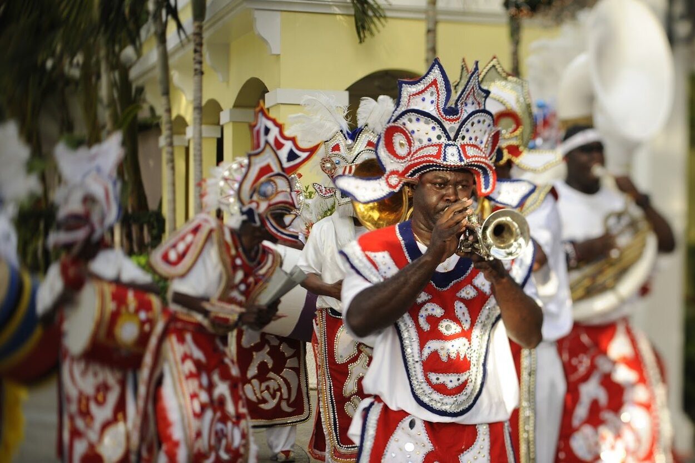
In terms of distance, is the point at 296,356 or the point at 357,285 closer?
the point at 357,285

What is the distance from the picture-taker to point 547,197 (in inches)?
162

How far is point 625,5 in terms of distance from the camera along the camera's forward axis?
11.6 feet

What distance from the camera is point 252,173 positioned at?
168 inches

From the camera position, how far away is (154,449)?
3.70 meters

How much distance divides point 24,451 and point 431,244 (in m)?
1.42

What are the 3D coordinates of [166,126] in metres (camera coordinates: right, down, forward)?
(-0.66, -0.39, 3.92)

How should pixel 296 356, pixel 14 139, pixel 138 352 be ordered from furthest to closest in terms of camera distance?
1. pixel 296 356
2. pixel 138 352
3. pixel 14 139

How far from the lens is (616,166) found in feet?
11.9

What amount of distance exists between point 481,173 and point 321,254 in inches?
90.3

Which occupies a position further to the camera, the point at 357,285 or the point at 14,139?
the point at 357,285

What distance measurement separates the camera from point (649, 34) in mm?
3463

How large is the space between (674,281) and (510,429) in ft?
3.62

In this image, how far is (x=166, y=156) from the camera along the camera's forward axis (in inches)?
155

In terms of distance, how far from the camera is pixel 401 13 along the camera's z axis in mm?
4750

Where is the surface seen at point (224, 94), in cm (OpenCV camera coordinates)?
(-50, -55, 432)

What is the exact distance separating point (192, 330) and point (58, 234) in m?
0.79

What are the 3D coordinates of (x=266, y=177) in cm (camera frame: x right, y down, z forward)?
(-33, -22, 429)

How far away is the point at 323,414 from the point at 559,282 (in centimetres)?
259

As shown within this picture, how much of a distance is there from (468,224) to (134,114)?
1197 millimetres

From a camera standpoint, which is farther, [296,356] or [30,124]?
[296,356]

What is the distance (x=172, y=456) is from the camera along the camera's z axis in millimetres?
3680

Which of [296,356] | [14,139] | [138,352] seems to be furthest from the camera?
[296,356]
